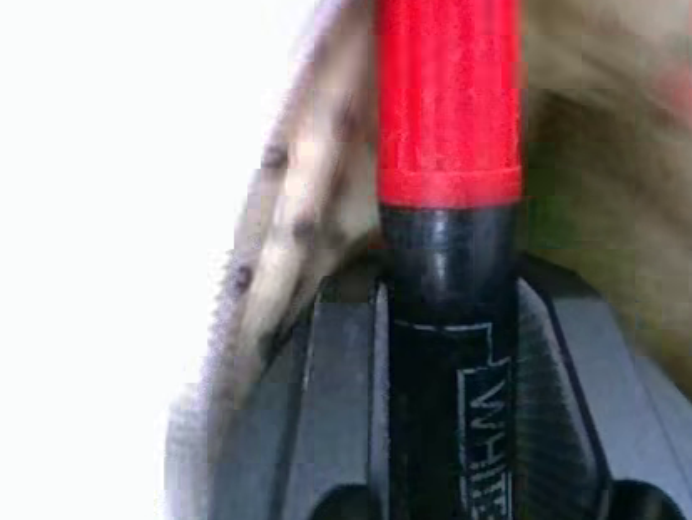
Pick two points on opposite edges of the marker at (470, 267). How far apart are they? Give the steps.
Physical size ~ 1.7 cm
Opposite edges: (389, 268), (516, 267)
Size in the image = sqrt((516 - 389)**2 + (268 - 267)**2) = 127 px
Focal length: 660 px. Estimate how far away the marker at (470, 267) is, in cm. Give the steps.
Depth = focal length * physical size / size in the image = 660 * 1.7 / 127 = 8.8 cm
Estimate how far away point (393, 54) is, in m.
0.085
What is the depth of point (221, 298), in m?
0.084
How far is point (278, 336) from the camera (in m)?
0.090
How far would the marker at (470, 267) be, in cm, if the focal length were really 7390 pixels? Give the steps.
Depth = focal length * physical size / size in the image = 7390 * 1.7 / 127 = 98.9 cm
